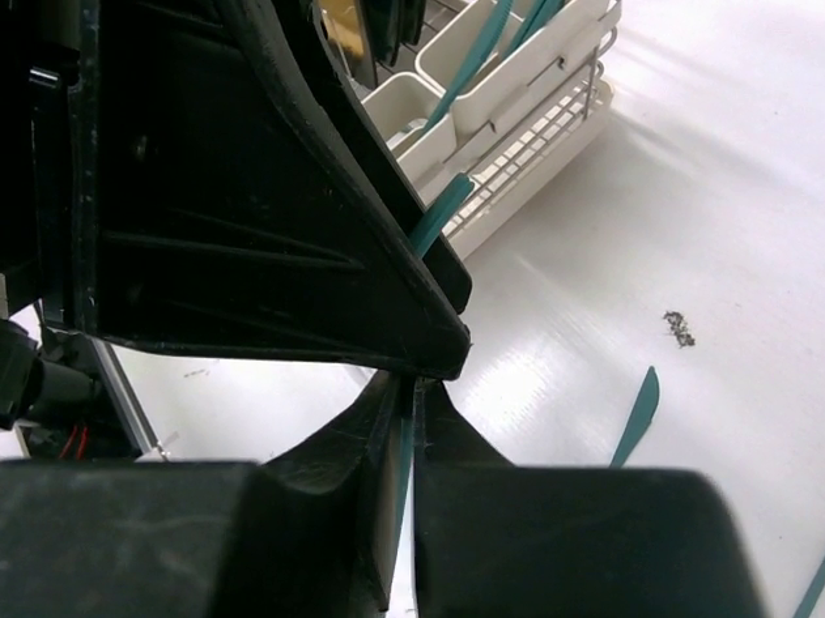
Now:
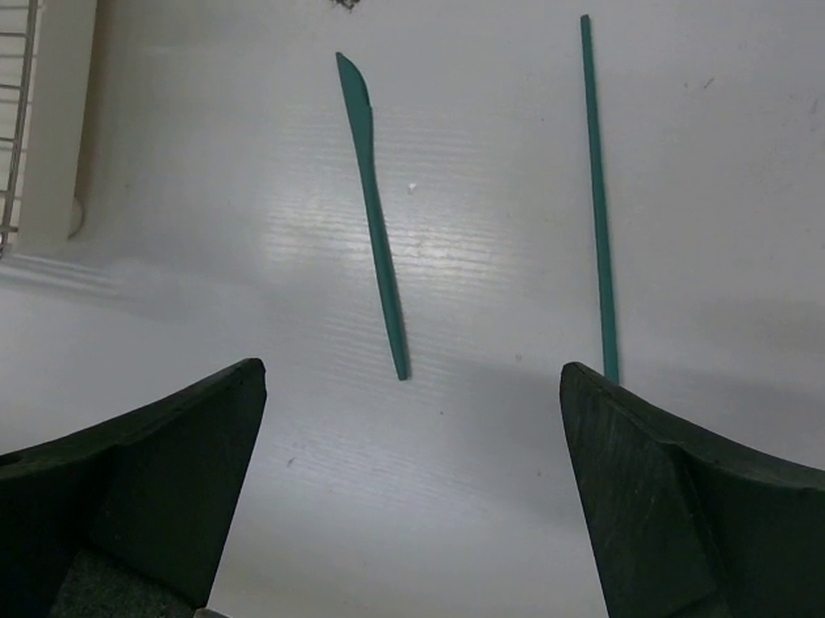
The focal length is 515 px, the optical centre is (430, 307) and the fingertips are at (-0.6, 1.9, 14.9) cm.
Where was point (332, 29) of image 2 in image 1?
[659, 349]
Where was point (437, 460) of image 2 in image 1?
out of view
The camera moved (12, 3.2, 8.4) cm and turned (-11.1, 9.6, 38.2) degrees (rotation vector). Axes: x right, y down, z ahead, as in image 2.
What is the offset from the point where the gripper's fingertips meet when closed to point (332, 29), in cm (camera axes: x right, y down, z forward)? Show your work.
Match in image 1: (659, 349)
Lens distortion: small
Corrected for the turn = (659, 349) rotated by (11.1, -9.6, -38.2) degrees = (519, 137)
Disparity in x = 519 - 332 = 187 px
Pixels from centre = 519 - 430 = 89 px
Depth = (focal length * move right - pixels from centre * move ahead) / disparity = (515 * 12 - 89 * 8.4) / 187 = (6180 - 747.6) / 187 = 5432.4 / 187 = 29.1 cm
Right of the camera = (x - centre x) * depth / focal length = (332 - 430) * 29.1 / 515 = -5.5 cm
Down from the camera = (y - centre y) * depth / focal length = (29 - 307) * 29.1 / 515 = -15.7 cm
From the fingertips = (right, down, depth) - fingertips = (-5.5, -15.7, 29.1) - (-0.6, 1.9, 14.9) = (-4.9, -17.6, 14.2) cm
Would closing now pinch that exact spot? no
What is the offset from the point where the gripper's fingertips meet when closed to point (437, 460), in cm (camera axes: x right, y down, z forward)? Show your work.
Match in image 1: out of view, so can't triangulate
Depth by eye ≈ 28.3 cm
Right of the camera = (x - centre x) * depth / focal length = (437 - 430) * 28.3 / 515 = 0.4 cm
Down from the camera = (y - centre y) * depth / focal length = (460 - 307) * 28.3 / 515 = 8.4 cm
From the fingertips = (right, down, depth) - fingertips = (0.4, 8.4, 28.3) - (-0.6, 1.9, 14.9) = (1.0, 6.5, 13.4) cm
Would closing now pinch that exact spot? no
